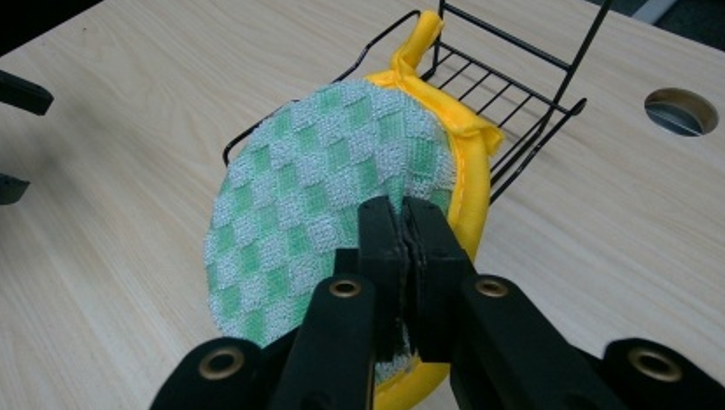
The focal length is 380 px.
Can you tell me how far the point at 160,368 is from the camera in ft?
0.765

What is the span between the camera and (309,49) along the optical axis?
0.367 meters

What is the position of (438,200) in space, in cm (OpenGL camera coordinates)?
(2.5, 0.1, -12.5)

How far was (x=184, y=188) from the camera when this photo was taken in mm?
301

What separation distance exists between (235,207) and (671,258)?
0.261 m

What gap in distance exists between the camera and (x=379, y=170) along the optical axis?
0.122 meters

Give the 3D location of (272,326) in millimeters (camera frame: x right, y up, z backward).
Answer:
(-31, -42, -132)

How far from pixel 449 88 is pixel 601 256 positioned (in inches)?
6.87

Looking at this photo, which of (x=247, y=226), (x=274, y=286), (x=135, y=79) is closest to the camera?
(x=274, y=286)

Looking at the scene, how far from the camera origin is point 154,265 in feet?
0.885

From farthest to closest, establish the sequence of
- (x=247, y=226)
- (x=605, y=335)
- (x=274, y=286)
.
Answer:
1. (x=605, y=335)
2. (x=247, y=226)
3. (x=274, y=286)

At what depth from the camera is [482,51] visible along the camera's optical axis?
343 millimetres

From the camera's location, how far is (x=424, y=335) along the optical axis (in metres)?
0.077

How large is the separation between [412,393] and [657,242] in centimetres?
22.6

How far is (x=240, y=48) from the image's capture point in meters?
0.378

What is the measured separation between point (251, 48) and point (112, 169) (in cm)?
17.1

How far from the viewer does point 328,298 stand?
0.224 feet

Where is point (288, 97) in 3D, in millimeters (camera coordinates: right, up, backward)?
(-66, 96, -338)

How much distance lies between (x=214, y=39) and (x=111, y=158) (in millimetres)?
159

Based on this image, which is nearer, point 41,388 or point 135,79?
point 41,388

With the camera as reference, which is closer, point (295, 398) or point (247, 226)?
point (295, 398)

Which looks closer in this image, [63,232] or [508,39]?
[508,39]
